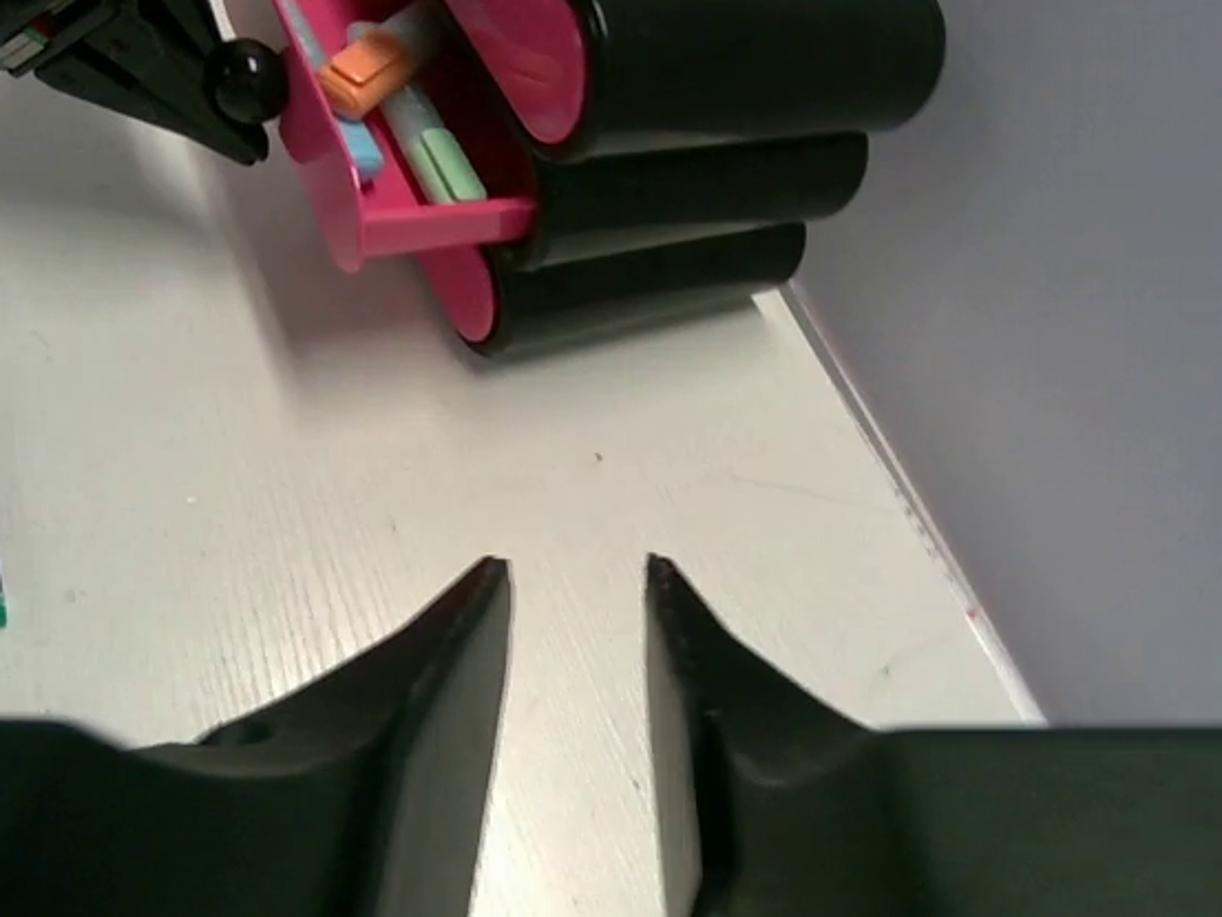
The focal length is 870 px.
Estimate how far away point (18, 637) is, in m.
0.292
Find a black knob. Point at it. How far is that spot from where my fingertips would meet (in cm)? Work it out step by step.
Where the fingertips would meet: at (576, 580), depth ≈ 14.9 cm
Black knob: at (246, 78), depth ≈ 32.8 cm
Forward = object depth - fingertip depth = 32.8 - 14.9 = 17.9 cm
Right of the fingertips ≈ -13.4 cm
Down from the fingertips ≈ -17.1 cm
Straight-line distance = √(forward² + right² + down²) = √(17.9² + (-13.4)² + (-17.1)²) = 28.1 cm
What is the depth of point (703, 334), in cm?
49.0
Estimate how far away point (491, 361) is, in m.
0.425
